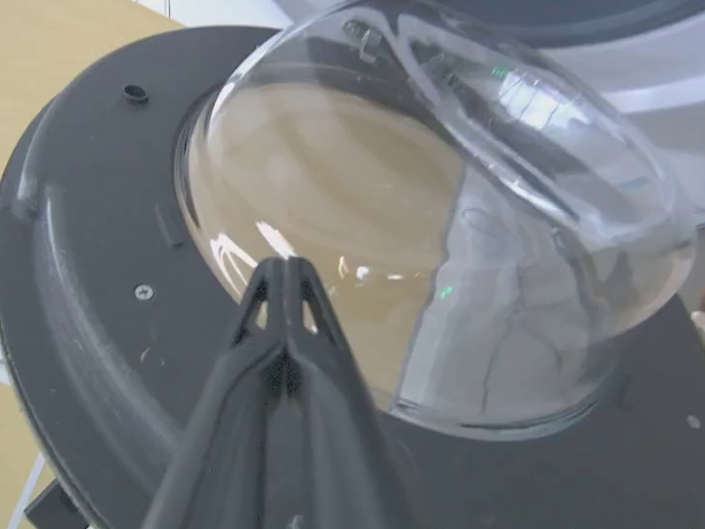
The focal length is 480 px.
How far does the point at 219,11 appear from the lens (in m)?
0.48

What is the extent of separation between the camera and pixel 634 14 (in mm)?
405

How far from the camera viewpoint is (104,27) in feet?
3.16

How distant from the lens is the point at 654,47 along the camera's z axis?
42.7cm

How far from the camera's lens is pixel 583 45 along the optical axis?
0.44 m

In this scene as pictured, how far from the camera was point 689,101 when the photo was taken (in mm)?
462

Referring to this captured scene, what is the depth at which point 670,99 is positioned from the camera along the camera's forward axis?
465 mm

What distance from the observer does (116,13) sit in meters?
0.98

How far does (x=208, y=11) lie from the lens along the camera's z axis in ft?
1.61
